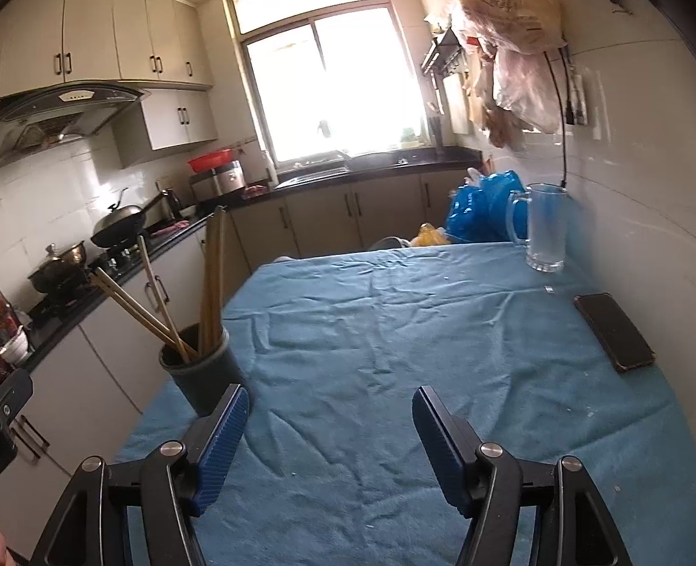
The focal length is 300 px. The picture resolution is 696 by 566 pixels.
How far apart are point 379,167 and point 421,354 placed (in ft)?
4.590

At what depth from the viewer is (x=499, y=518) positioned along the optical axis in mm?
45

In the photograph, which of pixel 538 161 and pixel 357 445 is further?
pixel 538 161

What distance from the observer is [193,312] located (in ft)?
4.086

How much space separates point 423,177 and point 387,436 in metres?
1.382

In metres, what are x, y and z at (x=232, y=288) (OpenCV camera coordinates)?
(-0.653, 0.024, 1.598)

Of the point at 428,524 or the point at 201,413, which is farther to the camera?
the point at 201,413

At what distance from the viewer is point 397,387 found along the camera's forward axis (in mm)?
309

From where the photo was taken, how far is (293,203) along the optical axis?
61.60 inches

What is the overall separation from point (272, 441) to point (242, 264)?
5.206 feet

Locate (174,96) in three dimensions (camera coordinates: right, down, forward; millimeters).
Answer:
(-1081, -1248, 1402)

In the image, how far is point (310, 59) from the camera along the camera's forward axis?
1675 millimetres

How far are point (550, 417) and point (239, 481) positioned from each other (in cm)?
31.4

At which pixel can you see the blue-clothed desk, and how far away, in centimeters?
[384, 345], 37.5 centimeters

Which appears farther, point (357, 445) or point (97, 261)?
point (97, 261)

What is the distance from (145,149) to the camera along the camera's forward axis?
1.270 meters

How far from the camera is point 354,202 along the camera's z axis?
4.990 ft

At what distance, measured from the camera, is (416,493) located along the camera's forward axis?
19.4 centimetres
